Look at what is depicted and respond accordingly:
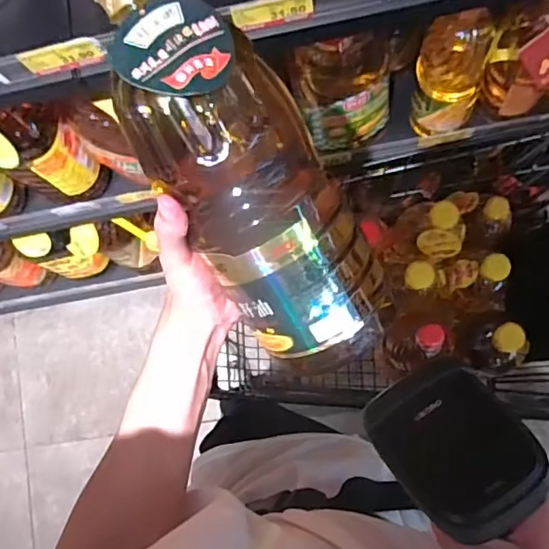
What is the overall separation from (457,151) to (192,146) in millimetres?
561

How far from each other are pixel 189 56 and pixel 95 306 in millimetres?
1331

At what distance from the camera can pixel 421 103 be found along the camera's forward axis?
931mm

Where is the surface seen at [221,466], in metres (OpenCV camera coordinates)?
(-0.056, 0.204, 0.541)

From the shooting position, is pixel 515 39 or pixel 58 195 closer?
pixel 515 39

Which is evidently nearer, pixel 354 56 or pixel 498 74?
pixel 354 56

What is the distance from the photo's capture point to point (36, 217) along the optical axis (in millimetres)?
1085

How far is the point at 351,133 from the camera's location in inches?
36.92

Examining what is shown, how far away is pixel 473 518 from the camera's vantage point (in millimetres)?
237

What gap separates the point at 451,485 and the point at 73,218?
101.1 centimetres

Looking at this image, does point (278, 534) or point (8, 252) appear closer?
point (278, 534)

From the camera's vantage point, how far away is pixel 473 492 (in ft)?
0.793

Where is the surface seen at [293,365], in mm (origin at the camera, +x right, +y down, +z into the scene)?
(15, 72, 406)

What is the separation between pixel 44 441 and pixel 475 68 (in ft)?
4.586

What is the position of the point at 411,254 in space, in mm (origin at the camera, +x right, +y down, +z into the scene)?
(228, -29, 889)

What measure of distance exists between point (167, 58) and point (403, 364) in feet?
1.989

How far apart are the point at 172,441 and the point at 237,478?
0.421ft

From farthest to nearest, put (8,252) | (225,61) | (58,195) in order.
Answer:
(8,252)
(58,195)
(225,61)

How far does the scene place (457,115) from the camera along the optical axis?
3.029 feet

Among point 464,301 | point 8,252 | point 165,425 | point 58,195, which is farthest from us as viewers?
point 8,252

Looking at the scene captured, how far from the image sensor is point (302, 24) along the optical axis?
659 mm

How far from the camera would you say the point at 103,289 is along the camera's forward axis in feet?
4.751

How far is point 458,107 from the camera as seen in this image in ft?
2.986
